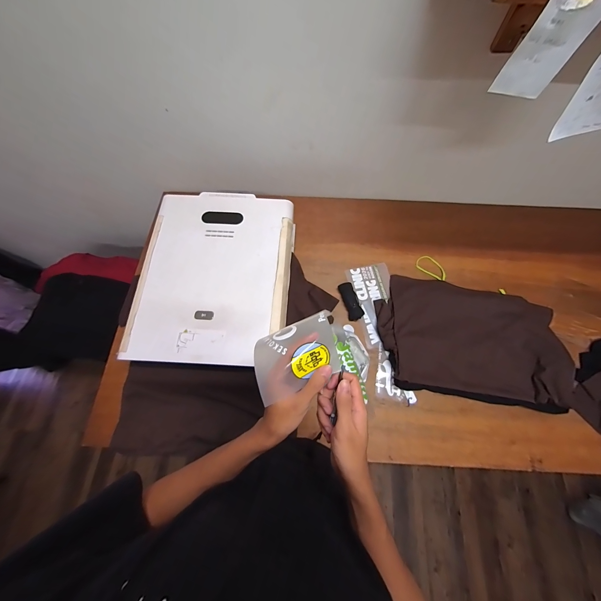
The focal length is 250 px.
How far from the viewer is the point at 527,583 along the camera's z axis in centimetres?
125.5

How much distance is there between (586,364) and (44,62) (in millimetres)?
1942

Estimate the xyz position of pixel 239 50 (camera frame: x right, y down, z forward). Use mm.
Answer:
(-155, -637, 648)

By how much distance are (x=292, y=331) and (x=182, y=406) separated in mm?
533

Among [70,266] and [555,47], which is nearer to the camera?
[555,47]

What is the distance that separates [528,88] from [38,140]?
4.917ft

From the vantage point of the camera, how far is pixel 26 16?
2.448 ft

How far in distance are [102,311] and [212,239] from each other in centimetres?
114.4

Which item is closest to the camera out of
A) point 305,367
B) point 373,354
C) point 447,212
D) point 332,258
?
point 305,367

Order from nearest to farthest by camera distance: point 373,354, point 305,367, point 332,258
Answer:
point 305,367, point 373,354, point 332,258

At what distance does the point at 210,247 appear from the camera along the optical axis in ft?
2.356

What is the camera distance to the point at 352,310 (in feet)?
2.698

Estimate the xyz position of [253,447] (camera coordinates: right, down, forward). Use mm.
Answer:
(-64, 199, 345)

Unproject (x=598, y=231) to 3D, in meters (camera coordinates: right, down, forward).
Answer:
(1.134, -0.262, 0.967)

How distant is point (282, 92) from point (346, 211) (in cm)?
45.4

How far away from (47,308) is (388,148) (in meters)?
1.617

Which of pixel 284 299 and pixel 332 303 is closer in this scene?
pixel 284 299

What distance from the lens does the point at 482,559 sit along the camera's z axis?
1.275 meters

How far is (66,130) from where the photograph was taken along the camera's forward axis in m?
1.019

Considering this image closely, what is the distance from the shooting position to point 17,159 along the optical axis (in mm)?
994

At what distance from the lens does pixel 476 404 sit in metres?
0.745

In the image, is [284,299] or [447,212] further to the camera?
[447,212]

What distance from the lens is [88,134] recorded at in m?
1.095
